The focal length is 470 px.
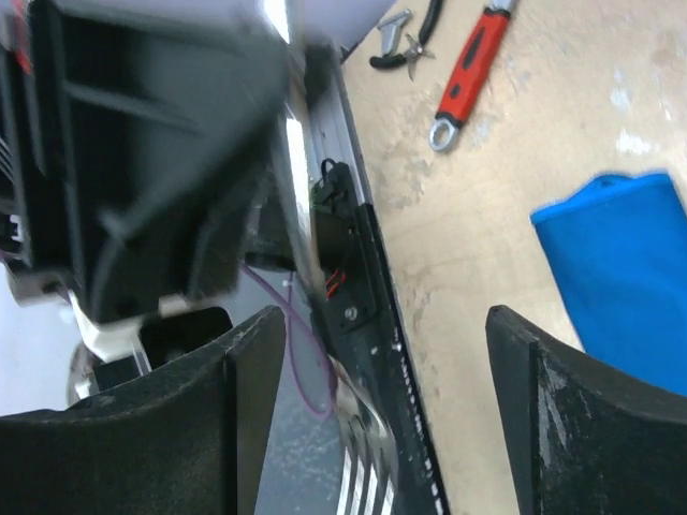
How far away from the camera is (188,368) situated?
9.5cm

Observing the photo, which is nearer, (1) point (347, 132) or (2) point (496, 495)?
(2) point (496, 495)

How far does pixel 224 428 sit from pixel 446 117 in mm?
394

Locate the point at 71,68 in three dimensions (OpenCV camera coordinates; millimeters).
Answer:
(-73, -51, 134)

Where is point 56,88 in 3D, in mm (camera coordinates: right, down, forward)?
(-80, -47, 139)

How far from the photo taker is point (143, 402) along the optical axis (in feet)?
0.248

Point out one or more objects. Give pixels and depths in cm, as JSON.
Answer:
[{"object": "red-handled wrench", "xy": [469, 59], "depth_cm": 41.7}]

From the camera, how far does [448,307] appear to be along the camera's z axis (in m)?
0.414

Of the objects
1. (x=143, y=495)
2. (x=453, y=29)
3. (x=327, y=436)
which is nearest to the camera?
(x=143, y=495)

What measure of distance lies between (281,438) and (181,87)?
1.734 ft

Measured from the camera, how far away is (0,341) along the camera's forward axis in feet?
5.948

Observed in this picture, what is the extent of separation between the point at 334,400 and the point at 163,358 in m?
0.331

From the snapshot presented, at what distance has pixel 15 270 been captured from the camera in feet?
0.538

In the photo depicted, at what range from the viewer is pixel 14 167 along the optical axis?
0.154 metres

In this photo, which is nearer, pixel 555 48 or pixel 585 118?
pixel 585 118

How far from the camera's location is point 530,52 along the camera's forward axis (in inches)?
15.09

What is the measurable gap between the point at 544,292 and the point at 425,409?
157 millimetres

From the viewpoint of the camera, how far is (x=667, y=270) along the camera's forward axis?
0.843 feet
